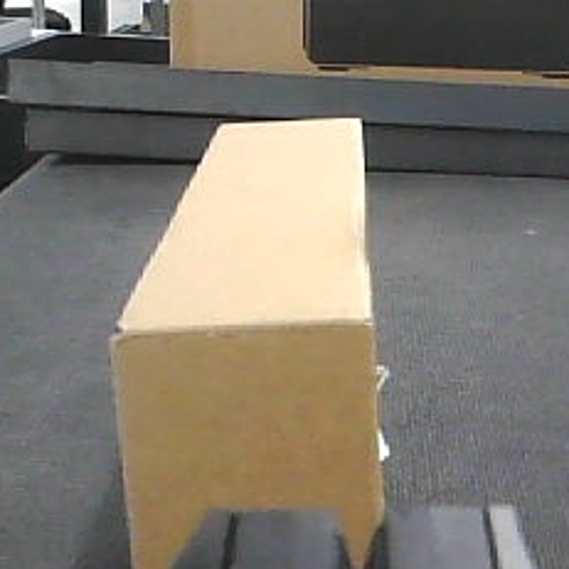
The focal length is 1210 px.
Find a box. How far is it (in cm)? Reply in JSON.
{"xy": [247, 326], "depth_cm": 24.4}
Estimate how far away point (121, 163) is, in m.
1.04
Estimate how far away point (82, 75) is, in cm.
100.6
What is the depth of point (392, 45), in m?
1.04
